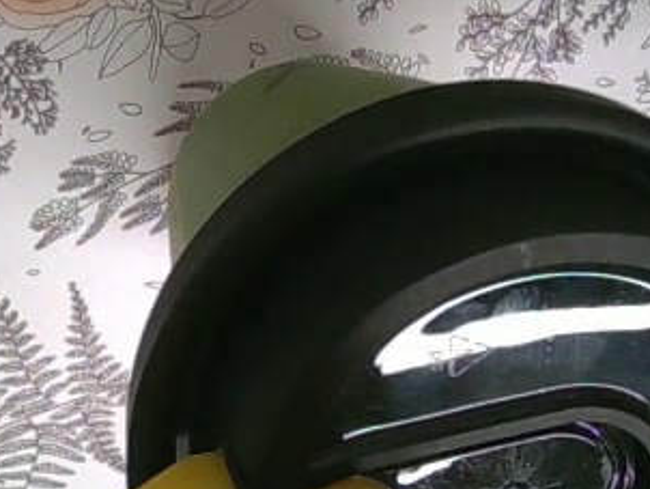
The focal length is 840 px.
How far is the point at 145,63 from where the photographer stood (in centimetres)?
20.0

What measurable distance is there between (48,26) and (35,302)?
0.071 meters

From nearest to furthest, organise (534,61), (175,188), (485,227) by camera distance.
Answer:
(485,227)
(175,188)
(534,61)

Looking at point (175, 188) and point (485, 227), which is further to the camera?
point (175, 188)

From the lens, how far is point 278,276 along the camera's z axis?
0.297 feet

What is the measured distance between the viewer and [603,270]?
3.44 inches

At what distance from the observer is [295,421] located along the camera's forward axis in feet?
0.269

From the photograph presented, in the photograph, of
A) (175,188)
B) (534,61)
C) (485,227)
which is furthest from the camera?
(534,61)

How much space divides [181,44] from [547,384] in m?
0.138

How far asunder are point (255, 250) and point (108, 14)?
125 mm

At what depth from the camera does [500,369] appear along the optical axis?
3.58 inches

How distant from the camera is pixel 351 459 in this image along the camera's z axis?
87mm

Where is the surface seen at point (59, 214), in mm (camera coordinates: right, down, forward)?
(-67, -8, 207)

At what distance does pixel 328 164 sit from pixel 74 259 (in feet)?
0.460

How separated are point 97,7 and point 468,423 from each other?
14.3cm

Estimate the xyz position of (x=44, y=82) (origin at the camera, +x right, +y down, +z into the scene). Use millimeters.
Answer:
(-67, -39, 195)

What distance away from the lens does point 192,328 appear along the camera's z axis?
0.305 feet

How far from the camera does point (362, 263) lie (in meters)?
0.086

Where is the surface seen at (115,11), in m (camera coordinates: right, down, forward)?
(-0.050, -0.055, 0.193)

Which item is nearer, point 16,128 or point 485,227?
point 485,227

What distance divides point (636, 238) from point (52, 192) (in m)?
0.155

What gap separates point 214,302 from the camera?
9.2 cm

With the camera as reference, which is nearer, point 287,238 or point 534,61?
point 287,238
